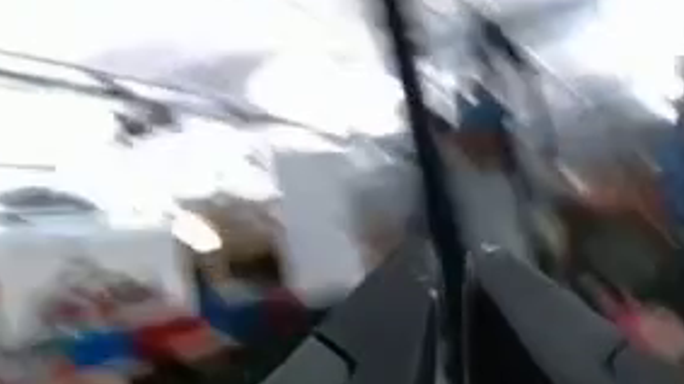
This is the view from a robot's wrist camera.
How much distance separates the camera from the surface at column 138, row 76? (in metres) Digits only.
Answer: 4.36
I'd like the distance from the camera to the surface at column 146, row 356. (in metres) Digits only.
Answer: 3.78
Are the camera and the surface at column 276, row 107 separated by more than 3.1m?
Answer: Yes
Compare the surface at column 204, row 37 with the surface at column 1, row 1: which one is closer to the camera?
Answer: surface at column 1, row 1
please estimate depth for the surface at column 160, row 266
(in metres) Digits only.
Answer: 4.52
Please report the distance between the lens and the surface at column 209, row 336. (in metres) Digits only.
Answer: 3.94
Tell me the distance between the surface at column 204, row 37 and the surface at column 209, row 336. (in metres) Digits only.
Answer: 1.64
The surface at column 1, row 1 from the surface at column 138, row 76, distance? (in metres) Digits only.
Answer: 1.08
